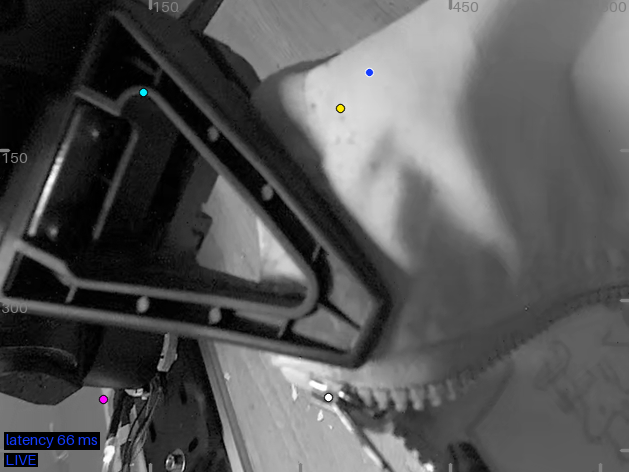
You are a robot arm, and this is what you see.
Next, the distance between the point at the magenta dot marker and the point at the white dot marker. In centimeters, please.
43.1 centimeters
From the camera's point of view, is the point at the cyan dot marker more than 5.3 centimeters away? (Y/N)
Y
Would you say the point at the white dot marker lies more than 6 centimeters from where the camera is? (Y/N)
Y
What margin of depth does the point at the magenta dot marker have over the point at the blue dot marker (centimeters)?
38.6 centimeters
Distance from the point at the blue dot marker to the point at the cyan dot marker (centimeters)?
4.5 centimeters
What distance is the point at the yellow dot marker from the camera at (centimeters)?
11.1 centimeters
